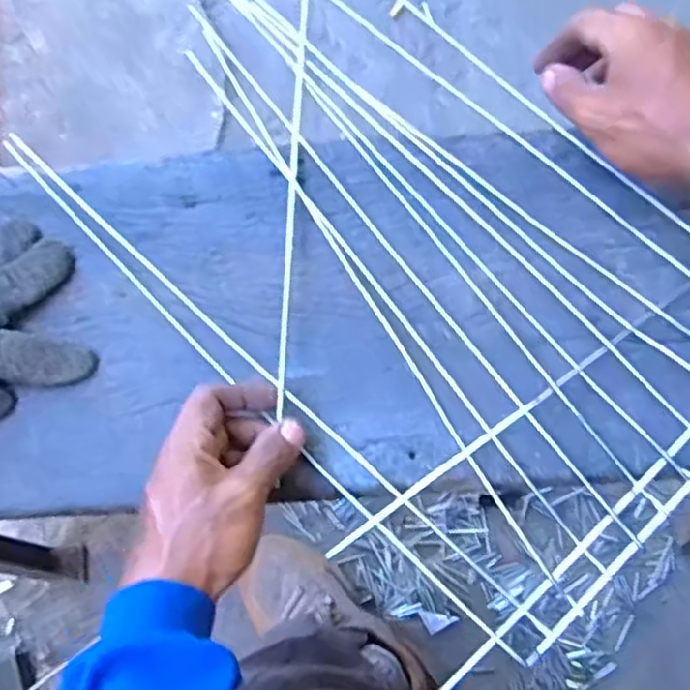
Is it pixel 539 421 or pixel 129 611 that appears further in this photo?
pixel 539 421

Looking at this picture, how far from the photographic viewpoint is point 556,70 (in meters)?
0.429

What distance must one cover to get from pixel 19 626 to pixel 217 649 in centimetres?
67.4

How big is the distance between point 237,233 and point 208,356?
0.093m

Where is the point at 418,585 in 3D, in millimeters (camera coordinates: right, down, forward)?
(90, 286, 792)

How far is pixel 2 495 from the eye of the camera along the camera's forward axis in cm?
47.1

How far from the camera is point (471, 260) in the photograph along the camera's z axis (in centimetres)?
46.4

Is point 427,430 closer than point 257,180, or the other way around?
point 427,430

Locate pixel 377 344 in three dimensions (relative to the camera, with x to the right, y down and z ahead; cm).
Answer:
(2.4, 0.1, 45.7)

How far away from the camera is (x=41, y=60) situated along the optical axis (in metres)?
1.087

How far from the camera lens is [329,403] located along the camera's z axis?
1.492 ft

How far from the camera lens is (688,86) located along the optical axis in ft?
1.156

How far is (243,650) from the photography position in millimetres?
770

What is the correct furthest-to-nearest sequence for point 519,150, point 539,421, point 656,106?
point 519,150 → point 539,421 → point 656,106

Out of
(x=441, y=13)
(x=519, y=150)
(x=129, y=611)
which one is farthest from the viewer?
(x=441, y=13)

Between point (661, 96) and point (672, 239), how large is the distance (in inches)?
4.67

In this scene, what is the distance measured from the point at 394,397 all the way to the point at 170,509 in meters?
0.153

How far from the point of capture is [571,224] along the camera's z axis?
462mm

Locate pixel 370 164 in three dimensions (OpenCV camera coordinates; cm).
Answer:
(2.1, -12.4, 49.8)

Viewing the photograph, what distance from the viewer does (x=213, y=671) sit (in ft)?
0.988

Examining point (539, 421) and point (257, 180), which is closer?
point (539, 421)

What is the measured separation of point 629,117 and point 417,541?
0.570 metres

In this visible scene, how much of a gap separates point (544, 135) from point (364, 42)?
0.153 m
